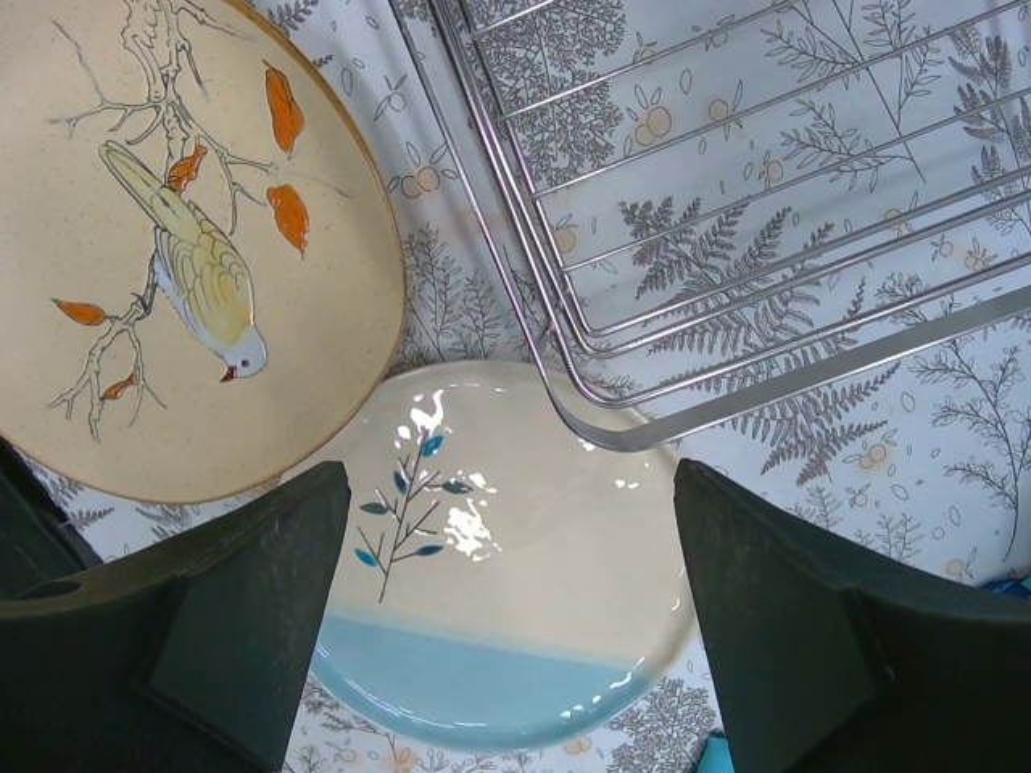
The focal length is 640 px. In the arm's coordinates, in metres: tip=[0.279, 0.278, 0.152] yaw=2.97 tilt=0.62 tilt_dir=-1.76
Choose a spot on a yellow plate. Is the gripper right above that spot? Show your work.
Yellow plate: at (202, 264)
Spot straight below the gripper: (511, 366)
Offset right in the picture ≈ -0.127 m
Offset up in the picture ≈ 0.043 m
Picture right, in the arm's axes = (cos(yaw), sin(yaw)) = (cos(2.97), sin(2.97)) = (-0.985, 0.171)
Picture up, in the arm's axes = (-sin(yaw), cos(yaw)) = (-0.171, -0.985)
Move = offset right × picture right + offset up × picture up = -0.127 × (-0.985, 0.171) + 0.043 × (-0.171, -0.985) = (0.118, -0.064) m
Goal = tip + move = (0.279, 0.278) + (0.118, -0.064) = (0.397, 0.214) m
Distance to move = √(0.118² + (-0.064)²) = 0.134 m
Lined up (within 0.02 m)? 0.134 ≥ 0.02, so no
